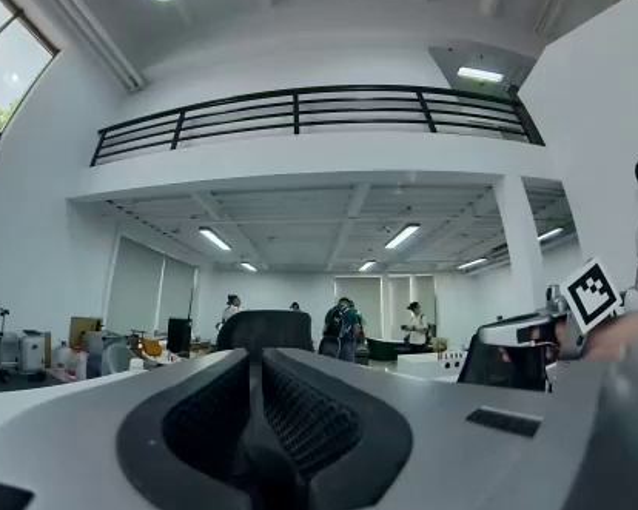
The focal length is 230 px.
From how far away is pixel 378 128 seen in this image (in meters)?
2.349

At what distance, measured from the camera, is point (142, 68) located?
234.1 cm

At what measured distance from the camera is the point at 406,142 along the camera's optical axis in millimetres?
2093

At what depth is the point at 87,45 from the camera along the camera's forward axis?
4.825 ft

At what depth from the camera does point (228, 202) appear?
2947mm

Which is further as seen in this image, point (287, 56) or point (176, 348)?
point (176, 348)

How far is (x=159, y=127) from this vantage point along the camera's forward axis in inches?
89.38

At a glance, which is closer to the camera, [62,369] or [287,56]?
[62,369]

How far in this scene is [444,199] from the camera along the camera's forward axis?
313.8 centimetres

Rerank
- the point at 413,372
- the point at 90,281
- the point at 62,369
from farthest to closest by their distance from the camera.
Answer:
the point at 413,372 > the point at 90,281 > the point at 62,369

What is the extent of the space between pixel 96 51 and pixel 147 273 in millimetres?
4081

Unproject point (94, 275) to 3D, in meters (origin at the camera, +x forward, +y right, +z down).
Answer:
(2.414, -3.247, 0.369)

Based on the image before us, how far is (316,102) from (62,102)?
131.80 inches

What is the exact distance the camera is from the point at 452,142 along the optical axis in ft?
6.978

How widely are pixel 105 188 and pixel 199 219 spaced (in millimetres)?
1655

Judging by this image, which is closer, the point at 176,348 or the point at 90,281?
the point at 90,281

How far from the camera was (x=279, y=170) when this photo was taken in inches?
77.58

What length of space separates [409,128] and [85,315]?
487.5cm

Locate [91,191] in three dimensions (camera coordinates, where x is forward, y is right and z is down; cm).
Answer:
(185.3, -265.4, -75.0)

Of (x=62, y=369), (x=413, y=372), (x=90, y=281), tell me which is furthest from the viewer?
(x=413, y=372)

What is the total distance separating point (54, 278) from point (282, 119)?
350.7cm

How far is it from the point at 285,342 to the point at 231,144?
206.0cm

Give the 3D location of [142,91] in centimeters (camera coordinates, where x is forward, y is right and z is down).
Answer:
(250.9, -268.1, -269.8)
